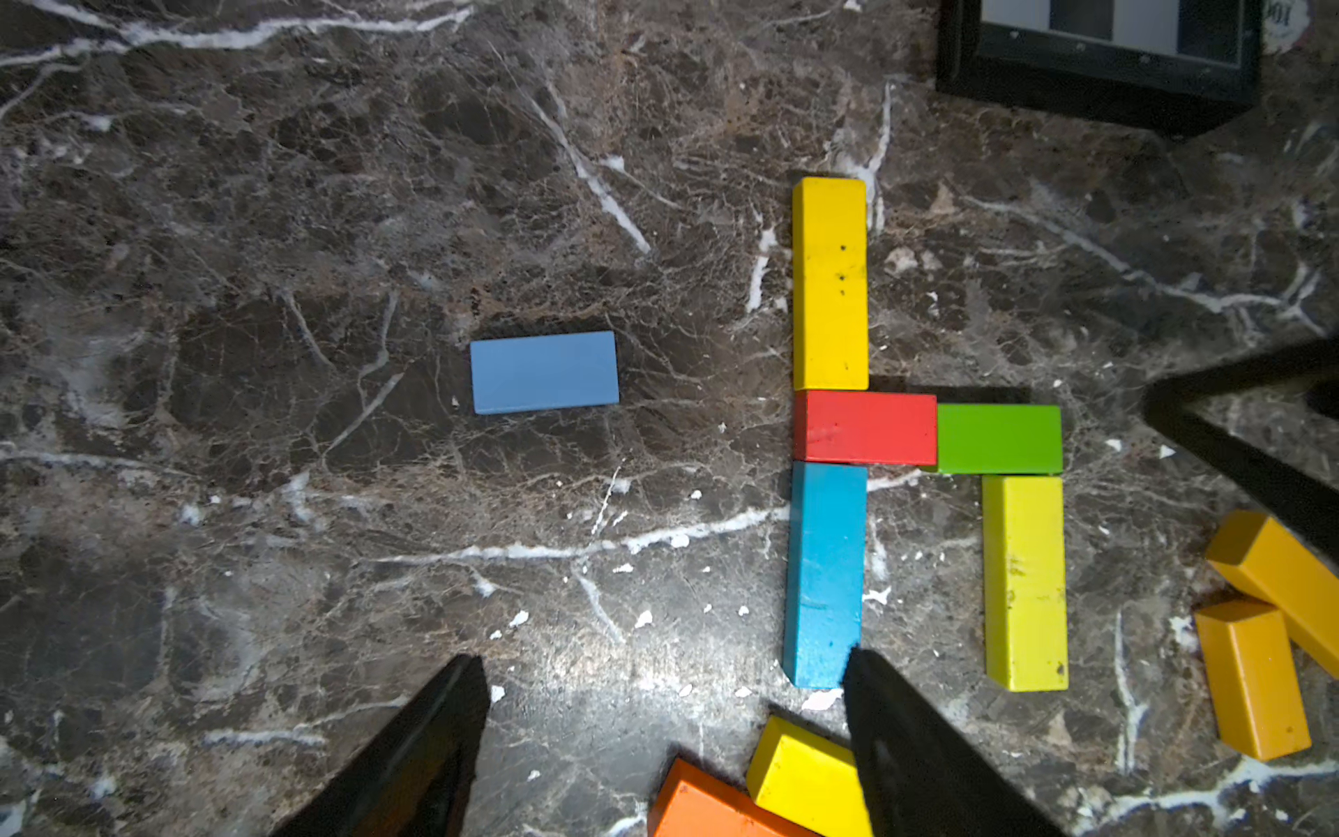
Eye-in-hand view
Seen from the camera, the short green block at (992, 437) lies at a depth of 0.211 m.
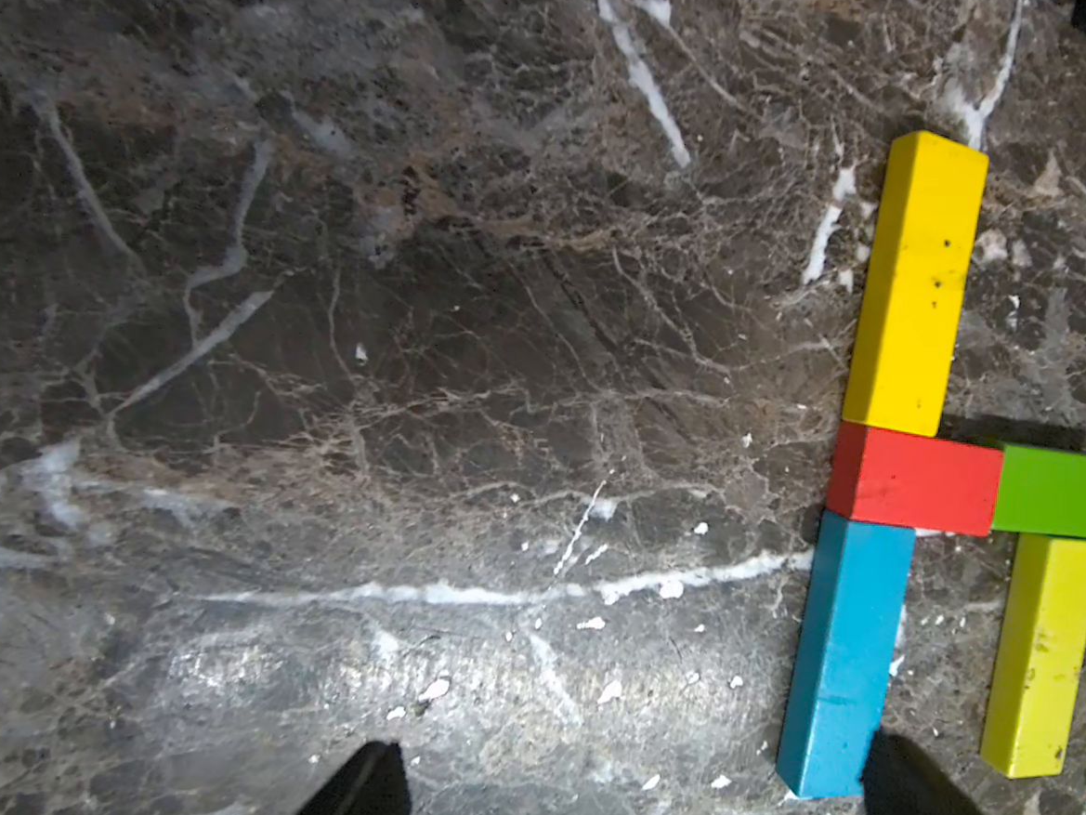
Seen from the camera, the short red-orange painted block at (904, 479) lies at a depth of 0.209 m.
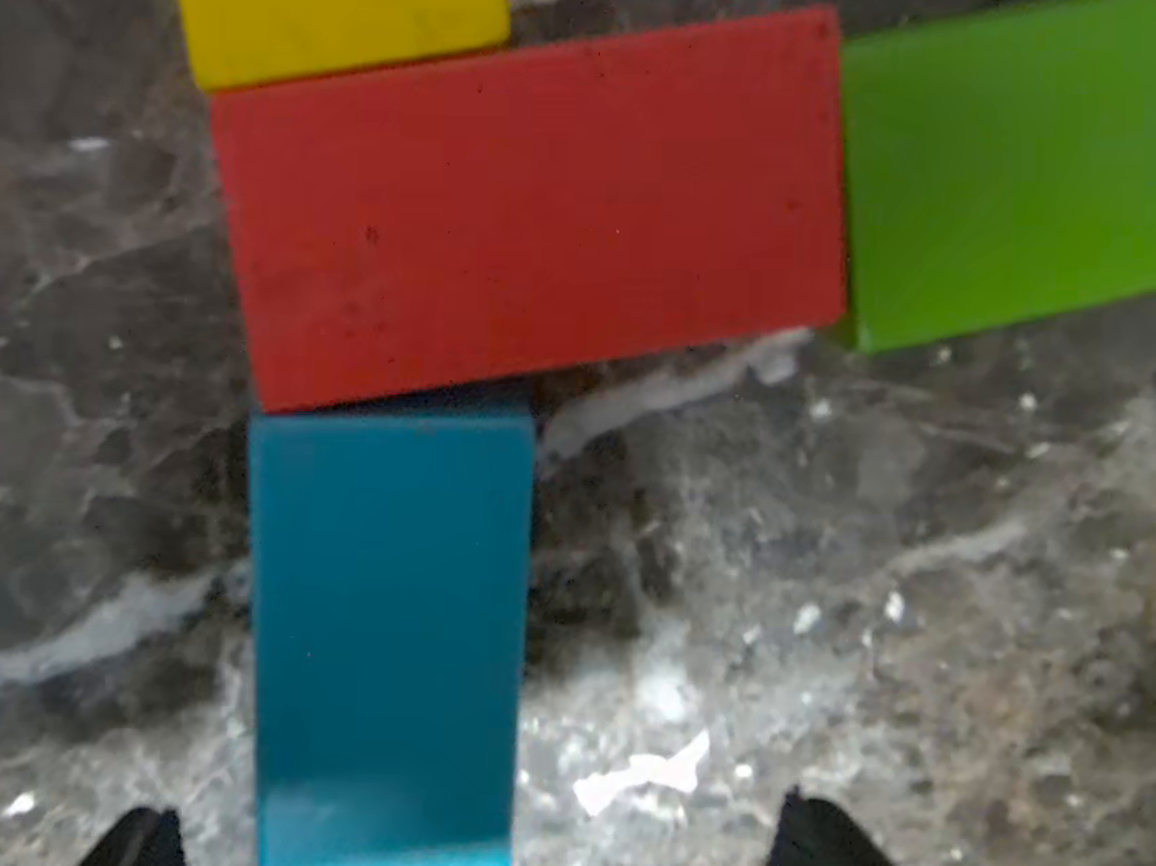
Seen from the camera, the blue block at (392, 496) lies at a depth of 0.089 m.
